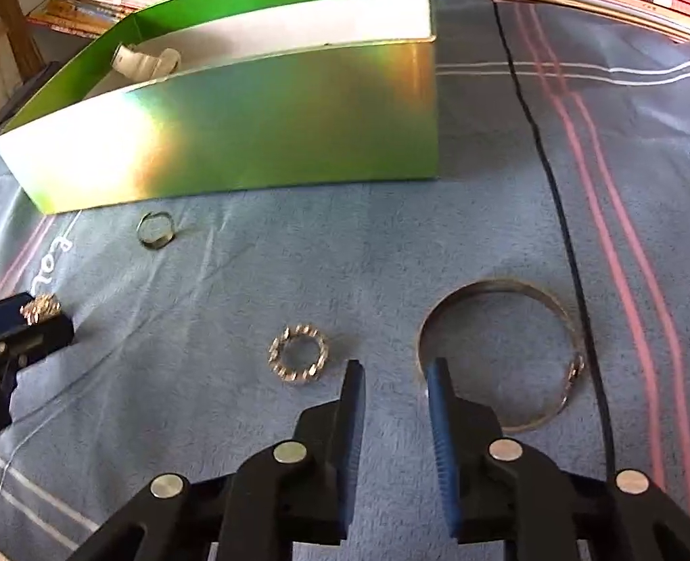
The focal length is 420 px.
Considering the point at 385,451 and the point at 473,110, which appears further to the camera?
the point at 473,110

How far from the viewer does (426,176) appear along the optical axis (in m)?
0.191

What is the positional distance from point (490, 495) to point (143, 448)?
0.430ft

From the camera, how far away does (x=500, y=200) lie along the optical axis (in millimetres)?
179

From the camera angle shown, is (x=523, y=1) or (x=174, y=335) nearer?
(x=174, y=335)

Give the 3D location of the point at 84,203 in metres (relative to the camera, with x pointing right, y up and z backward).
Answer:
(-0.171, 0.047, -0.230)

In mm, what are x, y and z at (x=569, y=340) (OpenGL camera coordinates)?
(81, -22, -135)

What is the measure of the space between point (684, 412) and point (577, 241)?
0.283ft

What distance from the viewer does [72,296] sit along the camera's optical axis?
195mm

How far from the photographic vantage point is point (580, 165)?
18.2cm

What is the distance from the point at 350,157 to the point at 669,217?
0.522ft

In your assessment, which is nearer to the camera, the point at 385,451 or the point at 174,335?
the point at 385,451

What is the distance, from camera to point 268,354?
156 mm

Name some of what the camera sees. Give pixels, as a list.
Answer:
- sparkly stone-set ring (301,355)
- silver bangle (500,355)

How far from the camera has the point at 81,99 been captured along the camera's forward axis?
264mm

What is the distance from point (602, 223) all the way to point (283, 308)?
145 mm

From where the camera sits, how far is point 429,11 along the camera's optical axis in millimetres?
157

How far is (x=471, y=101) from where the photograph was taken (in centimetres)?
22.9
